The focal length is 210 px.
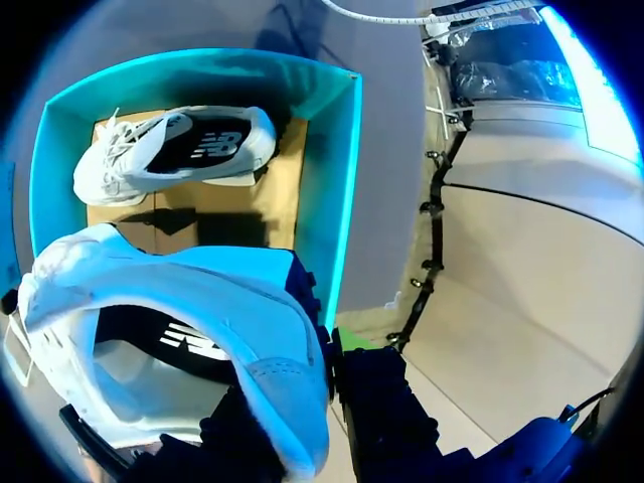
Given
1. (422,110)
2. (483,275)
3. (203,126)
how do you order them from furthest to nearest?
1. (483,275)
2. (422,110)
3. (203,126)

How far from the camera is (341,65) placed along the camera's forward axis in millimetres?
259

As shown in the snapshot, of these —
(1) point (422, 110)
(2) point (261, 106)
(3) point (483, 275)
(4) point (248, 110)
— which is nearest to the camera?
(4) point (248, 110)

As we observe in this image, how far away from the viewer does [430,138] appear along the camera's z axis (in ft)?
4.17

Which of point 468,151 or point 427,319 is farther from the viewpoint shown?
point 427,319

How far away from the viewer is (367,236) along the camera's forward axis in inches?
14.38

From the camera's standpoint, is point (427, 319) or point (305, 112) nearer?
point (305, 112)

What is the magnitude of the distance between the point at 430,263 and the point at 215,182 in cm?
165.5

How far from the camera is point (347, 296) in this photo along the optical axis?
387 millimetres

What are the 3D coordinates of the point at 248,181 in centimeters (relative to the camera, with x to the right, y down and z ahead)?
(-9.3, -8.3, 25.4)

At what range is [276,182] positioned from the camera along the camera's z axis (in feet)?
0.92

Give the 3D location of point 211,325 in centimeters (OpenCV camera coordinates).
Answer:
(-4.1, 3.0, 6.9)

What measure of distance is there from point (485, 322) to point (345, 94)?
152.8 centimetres

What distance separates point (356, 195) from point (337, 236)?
170mm

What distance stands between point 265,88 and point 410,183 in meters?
0.30

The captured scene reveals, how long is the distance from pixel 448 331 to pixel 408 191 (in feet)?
4.81

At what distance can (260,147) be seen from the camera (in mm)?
163

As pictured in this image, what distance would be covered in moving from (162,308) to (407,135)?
42.4 cm

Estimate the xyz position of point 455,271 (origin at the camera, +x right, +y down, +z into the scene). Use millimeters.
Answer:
(984, 181, 1319)

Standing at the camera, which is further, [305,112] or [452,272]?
[452,272]

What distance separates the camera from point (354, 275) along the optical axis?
378 mm

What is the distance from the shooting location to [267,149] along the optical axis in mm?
176

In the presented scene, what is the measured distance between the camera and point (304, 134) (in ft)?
0.90
